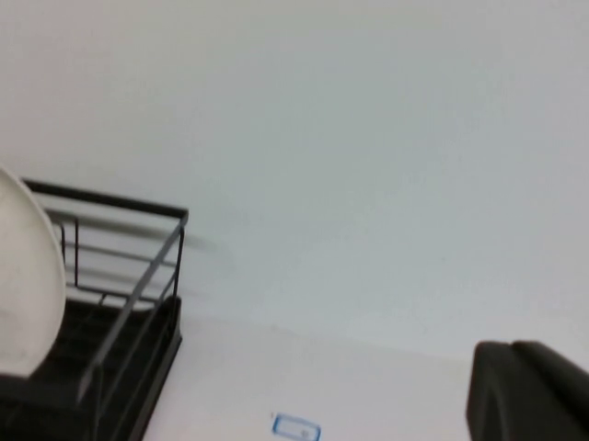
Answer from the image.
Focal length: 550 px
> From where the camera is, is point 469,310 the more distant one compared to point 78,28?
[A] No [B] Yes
B
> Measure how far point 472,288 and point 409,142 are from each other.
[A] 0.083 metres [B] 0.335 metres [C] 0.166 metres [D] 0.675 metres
C
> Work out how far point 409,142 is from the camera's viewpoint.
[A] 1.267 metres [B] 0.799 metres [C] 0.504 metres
C
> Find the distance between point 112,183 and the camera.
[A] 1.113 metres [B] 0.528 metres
B
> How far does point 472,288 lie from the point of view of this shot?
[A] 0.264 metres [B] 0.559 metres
B
